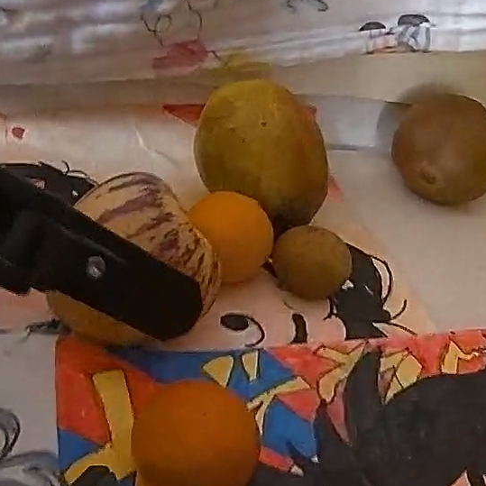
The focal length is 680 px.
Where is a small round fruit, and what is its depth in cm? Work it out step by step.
Position in the image: (196, 436)
Edges: (131, 444), (259, 444)
Span in the image = 259 − 131 = 128 px
Real span ≈ 3.3 cm
Distance = focal length × real span / span in the image = 680 × 3.3 / 128 = 17.5 cm
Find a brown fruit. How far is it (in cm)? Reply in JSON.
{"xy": [446, 151], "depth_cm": 29.9}
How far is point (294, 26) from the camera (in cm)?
27.7
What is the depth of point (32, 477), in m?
0.166
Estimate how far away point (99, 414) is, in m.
0.185
